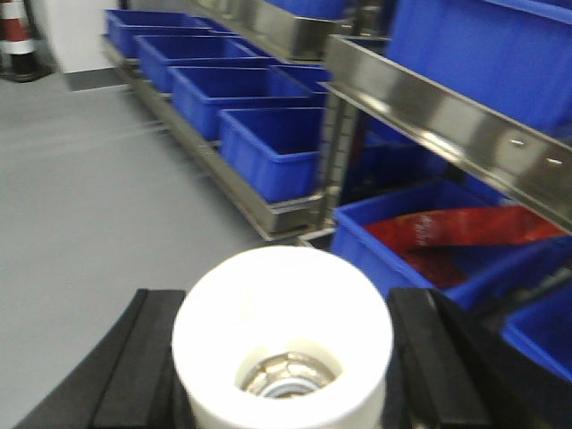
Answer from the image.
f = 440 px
**Question:** At what distance from the camera does the point at (21, 135) appear in feet?
**Answer:** Approx. 7.2 ft.

**Question:** Find the depth of the white sleeve at pixel (281, 316). Report lengths in feet.
**Answer:** Approx. 0.4 ft.

**Question:** distance camera the point at (31, 147)
Report lengths in feet.
**Answer:** Approx. 6.9 ft.

**Question:** From the camera, how far is the point at (79, 149) in feet?
**Answer:** Approx. 6.9 ft.

**Question:** For this image, determine the depth of the point at (413, 320). Report lengths in feet.
**Answer:** Approx. 0.4 ft.

